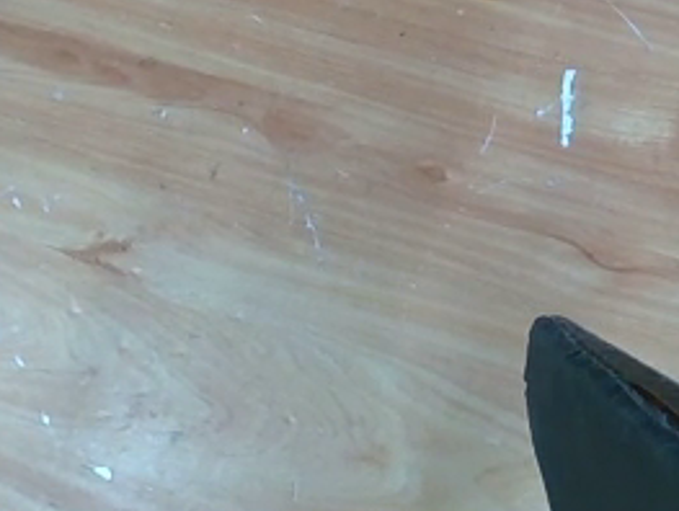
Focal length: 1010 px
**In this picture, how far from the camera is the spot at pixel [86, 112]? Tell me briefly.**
34.2 cm, roughly.

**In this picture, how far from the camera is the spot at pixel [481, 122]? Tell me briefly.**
32.6 cm, roughly.

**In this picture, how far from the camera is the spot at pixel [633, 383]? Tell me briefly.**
11.7 cm, roughly.

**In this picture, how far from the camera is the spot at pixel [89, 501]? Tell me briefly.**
31.3 cm, roughly.

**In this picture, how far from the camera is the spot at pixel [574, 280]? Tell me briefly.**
31.2 cm, roughly.

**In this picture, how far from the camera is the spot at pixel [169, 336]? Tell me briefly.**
32.2 cm, roughly.

